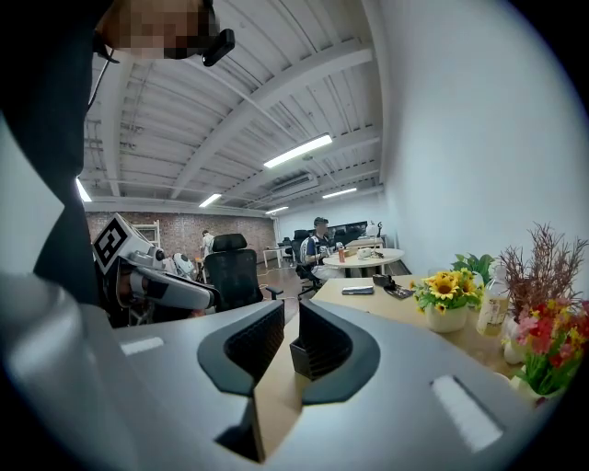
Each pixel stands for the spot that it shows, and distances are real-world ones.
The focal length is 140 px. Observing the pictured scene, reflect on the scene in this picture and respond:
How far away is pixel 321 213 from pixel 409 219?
346.5cm

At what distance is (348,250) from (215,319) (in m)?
1.841

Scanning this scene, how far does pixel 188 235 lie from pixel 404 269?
20.934ft

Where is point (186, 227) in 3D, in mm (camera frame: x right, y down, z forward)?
(-3671, -194, 4075)

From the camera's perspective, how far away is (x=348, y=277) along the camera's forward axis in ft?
5.928

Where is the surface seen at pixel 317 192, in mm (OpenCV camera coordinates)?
(927, -1592, 5262)

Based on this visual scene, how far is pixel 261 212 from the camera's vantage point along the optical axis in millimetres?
5505

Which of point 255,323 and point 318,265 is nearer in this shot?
point 255,323

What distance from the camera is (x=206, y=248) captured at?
3.500 metres

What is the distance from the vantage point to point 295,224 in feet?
17.737

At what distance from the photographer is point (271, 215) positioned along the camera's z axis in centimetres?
543.5

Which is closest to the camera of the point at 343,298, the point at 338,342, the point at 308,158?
the point at 338,342

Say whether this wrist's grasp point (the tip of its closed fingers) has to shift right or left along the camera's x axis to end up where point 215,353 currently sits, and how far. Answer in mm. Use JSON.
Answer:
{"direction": "left", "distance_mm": 20}

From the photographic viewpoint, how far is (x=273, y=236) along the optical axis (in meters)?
5.476

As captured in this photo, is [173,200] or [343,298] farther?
[173,200]

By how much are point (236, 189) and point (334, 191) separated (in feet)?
11.487

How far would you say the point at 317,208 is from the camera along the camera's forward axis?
212.96 inches

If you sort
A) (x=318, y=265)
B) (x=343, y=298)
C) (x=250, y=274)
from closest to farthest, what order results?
1. (x=343, y=298)
2. (x=250, y=274)
3. (x=318, y=265)

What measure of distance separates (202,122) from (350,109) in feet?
8.025

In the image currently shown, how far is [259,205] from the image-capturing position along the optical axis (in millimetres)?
5457

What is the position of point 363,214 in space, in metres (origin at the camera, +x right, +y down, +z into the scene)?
(2.638, -0.703, 4.904)

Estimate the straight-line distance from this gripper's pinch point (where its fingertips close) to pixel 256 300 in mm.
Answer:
1455

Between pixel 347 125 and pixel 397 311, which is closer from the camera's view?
pixel 397 311

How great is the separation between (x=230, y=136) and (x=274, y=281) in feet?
11.250

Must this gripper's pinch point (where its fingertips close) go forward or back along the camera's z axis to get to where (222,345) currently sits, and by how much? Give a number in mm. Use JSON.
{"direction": "back", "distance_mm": 65}

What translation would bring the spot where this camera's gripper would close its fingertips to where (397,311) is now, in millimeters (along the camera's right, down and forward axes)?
(404, 247, 310)

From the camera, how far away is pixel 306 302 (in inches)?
3.87
